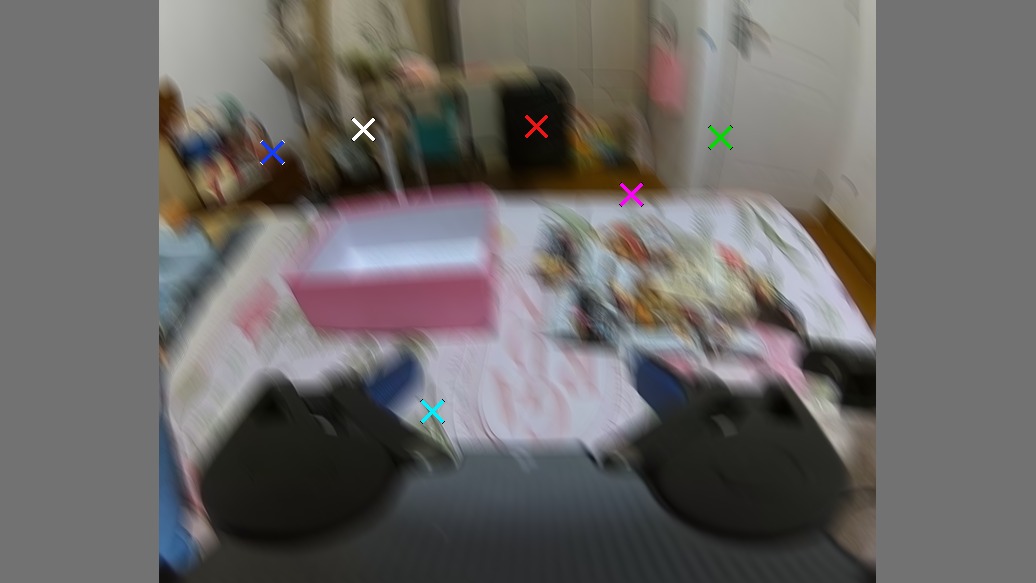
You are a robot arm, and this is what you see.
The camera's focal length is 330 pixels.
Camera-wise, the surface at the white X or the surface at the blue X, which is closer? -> surface at the blue X
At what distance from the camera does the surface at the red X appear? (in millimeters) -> 1610
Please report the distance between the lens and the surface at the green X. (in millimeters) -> 1242
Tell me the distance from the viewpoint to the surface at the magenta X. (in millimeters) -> 1616
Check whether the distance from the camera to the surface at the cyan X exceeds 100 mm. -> Yes.
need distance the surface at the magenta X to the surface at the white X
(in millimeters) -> 1356
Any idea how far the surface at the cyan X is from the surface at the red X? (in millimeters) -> 1574
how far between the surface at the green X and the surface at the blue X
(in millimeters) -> 1980
